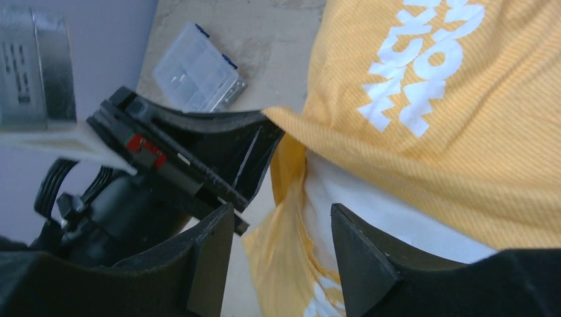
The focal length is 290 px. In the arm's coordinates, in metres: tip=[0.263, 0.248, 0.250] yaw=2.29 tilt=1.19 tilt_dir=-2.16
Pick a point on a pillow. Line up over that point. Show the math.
Pillow: pixel (370, 208)
Where the gripper would land: (324, 221)
Error right in the picture ≈ 0.031 m
Error up in the picture ≈ 0.007 m
Picture right, in the arm's axes = (cos(yaw), sin(yaw)) = (cos(2.29), sin(2.29)) = (-0.659, 0.752)
Picture up, in the arm's axes = (-sin(yaw), cos(yaw)) = (-0.752, -0.659)
Move = error right · picture right + error up · picture up = 0.031 · (-0.659, 0.752) + 0.007 · (-0.752, -0.659) = (-0.026, 0.019) m
Target = tip + move = (0.263, 0.248) + (-0.026, 0.019) = (0.237, 0.267) m
Length of the move = √((-0.026)² + 0.019²) = 0.032 m
Lined up before the move (within 0.02 m)? 0.032 ≥ 0.02, so no
